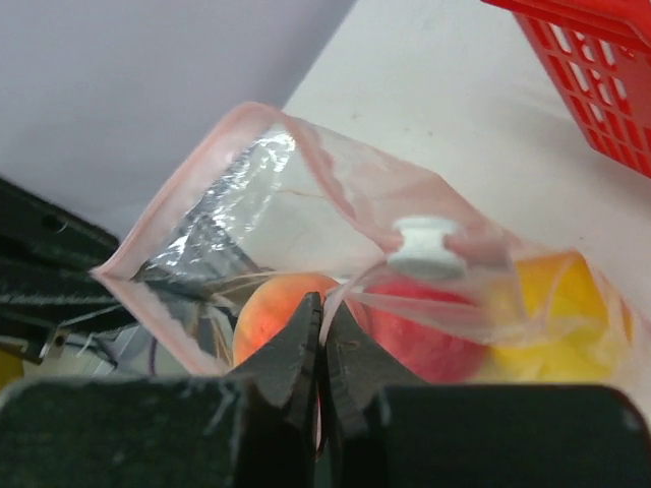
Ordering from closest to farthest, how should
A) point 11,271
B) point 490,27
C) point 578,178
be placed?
point 11,271
point 578,178
point 490,27

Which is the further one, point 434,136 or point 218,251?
point 434,136

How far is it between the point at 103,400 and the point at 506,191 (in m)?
0.469

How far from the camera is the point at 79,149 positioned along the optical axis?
64.0 cm

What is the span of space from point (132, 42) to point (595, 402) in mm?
708

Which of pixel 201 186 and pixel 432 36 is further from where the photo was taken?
pixel 432 36

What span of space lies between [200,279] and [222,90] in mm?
581

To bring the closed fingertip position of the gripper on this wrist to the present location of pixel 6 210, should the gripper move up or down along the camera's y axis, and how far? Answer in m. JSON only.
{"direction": "up", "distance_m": 0.034}

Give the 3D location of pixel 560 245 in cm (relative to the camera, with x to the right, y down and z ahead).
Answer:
(21.5, 0.1, 39.9)

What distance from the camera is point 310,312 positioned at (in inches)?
4.65

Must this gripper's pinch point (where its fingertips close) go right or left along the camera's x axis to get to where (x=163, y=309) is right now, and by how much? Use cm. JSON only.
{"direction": "left", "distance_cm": 7.4}

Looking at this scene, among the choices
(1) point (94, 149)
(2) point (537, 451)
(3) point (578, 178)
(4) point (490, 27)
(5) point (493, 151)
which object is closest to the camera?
(2) point (537, 451)

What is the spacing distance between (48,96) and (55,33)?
0.081m

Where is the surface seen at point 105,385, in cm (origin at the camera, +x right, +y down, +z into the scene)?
(-1.7, 1.1, 3.3)

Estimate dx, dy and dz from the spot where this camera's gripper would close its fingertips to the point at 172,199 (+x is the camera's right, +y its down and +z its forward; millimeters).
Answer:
(-72, -40, 60)

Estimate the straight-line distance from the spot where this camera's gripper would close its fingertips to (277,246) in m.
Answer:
0.073

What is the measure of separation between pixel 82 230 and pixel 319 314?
14.8 cm

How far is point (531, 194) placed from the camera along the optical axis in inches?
17.07

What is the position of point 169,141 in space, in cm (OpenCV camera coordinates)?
(-25.1, -16.4, 70.5)

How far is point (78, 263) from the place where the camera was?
0.203 metres

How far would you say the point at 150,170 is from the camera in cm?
71.1

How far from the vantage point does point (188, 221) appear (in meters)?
0.210

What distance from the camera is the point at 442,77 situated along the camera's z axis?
0.556 m

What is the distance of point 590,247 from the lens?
1.262ft

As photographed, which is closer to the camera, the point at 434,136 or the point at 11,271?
the point at 11,271

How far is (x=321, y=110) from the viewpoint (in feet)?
2.209

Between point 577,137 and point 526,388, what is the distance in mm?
470
